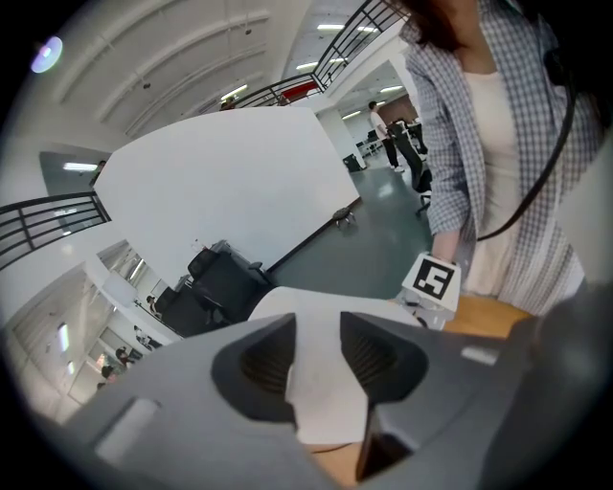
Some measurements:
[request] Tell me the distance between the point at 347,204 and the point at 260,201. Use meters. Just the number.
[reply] 1.51
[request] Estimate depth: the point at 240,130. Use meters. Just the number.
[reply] 1.60
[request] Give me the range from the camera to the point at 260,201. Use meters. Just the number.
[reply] 2.00
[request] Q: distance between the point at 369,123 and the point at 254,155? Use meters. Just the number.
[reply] 4.22
